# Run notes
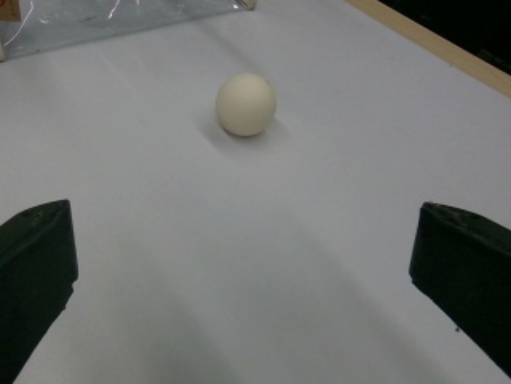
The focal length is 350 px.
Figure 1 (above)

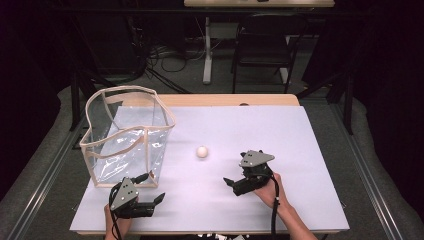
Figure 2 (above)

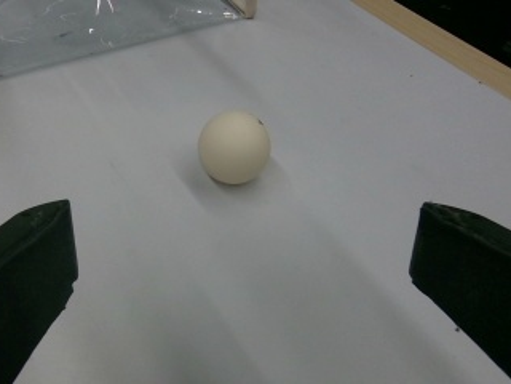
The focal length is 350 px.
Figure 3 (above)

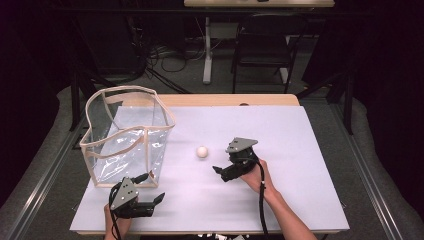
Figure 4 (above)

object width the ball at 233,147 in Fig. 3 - 4 cm
